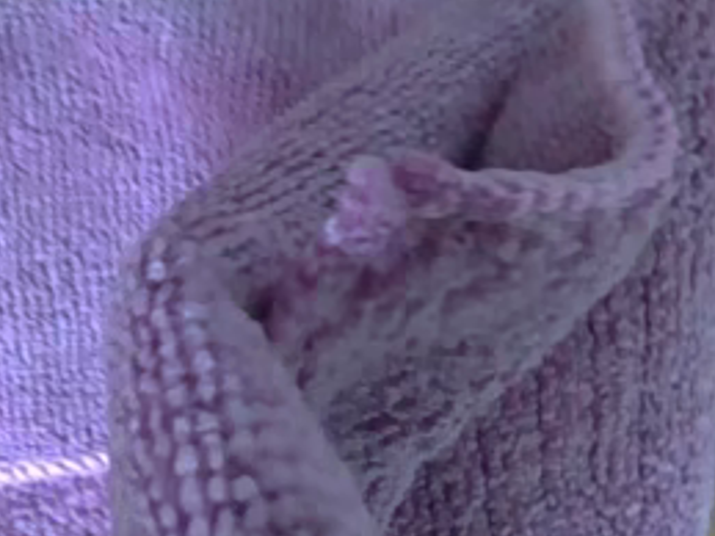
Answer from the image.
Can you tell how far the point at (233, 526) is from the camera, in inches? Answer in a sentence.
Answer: The point at (233, 526) has a depth from the camera of 2.8 inches.
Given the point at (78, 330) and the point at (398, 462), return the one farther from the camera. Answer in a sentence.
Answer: In this photo, of the point at (78, 330) and the point at (398, 462), the more distant one is the point at (78, 330).
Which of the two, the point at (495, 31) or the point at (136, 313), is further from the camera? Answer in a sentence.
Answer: From the camera's viewpoint, the farther of the point at (495, 31) and the point at (136, 313) is the point at (495, 31).
